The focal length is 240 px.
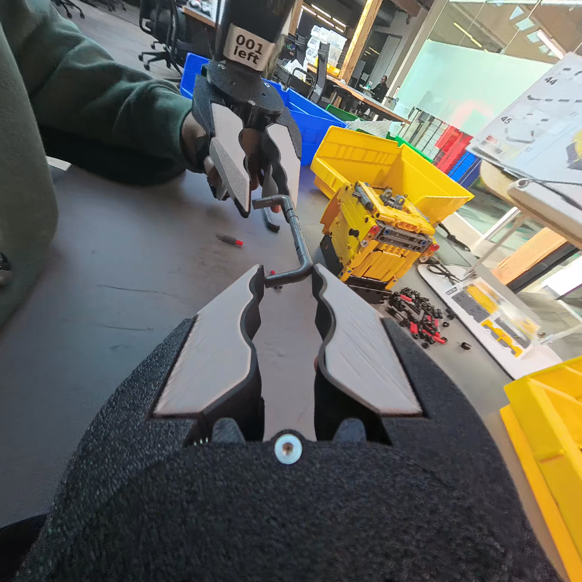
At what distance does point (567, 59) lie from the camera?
301 mm

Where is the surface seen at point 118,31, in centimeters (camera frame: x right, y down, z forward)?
(-250.6, -376.7, 353.9)

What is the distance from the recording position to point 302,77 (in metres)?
2.200

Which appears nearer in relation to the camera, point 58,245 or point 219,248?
point 58,245

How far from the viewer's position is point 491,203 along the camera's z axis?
437.7cm

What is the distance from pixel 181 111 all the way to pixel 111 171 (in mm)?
106

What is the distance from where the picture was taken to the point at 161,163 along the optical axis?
0.322 m

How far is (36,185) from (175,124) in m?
0.156

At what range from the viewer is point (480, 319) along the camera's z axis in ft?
1.191

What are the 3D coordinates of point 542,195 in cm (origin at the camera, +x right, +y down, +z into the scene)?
(29.5, -11.3, 28.7)

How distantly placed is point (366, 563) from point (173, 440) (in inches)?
1.73

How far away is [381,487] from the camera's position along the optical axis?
46 mm

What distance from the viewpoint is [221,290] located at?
0.763 ft

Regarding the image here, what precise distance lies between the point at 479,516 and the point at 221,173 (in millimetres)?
212

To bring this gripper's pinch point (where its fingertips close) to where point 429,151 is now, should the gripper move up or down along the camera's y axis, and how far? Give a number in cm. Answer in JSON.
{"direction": "up", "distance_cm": 267.4}

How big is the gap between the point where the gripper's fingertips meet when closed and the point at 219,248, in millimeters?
149

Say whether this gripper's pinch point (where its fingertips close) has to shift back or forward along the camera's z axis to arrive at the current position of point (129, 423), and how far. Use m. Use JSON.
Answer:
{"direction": "back", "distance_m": 0.093}

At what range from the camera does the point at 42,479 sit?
115 mm

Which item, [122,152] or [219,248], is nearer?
[219,248]

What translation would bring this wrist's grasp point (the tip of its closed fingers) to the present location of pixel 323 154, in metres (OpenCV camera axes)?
(0.061, -0.244, 0.310)

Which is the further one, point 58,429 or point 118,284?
point 118,284

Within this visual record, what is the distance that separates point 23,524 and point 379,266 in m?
0.291

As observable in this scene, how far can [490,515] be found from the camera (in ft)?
0.150

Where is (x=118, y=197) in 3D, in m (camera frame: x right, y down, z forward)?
(-0.190, -0.103, 0.268)

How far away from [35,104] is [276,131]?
264mm

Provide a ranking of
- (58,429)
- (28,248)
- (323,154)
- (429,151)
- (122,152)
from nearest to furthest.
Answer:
(58,429)
(28,248)
(122,152)
(323,154)
(429,151)

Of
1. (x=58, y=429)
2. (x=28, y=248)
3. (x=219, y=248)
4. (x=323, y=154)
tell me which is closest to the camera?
(x=58, y=429)
